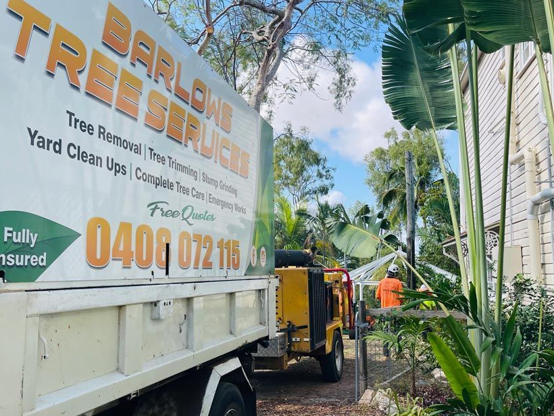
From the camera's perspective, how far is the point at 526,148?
7896 mm

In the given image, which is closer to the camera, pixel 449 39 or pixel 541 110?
pixel 449 39

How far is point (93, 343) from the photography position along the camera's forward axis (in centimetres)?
265

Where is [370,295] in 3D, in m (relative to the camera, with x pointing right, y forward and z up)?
(3.73, 20.81, -3.47)

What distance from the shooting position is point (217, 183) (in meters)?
4.25

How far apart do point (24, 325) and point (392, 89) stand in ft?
17.0

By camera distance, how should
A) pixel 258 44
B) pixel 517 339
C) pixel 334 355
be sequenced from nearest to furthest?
pixel 517 339 < pixel 334 355 < pixel 258 44

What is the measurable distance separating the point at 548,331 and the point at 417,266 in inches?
356

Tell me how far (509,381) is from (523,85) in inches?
230

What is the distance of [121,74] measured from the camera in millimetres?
2985

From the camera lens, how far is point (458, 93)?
518cm

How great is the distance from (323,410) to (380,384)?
0.87 metres

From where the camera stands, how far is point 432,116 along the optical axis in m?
6.18

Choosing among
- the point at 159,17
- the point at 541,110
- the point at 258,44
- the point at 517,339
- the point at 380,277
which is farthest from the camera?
the point at 380,277

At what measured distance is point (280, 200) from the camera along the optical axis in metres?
23.6

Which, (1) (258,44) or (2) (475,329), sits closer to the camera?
(2) (475,329)

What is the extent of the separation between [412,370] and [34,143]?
191 inches

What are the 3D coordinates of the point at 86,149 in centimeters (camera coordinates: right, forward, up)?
(-96, 265, 29)

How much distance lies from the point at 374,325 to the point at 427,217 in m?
19.5

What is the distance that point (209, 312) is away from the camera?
399 cm

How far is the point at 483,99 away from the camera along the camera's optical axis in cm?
1199

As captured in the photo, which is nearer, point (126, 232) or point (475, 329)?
point (126, 232)

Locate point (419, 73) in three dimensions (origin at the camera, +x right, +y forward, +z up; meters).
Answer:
(1.64, 6.08, 1.54)
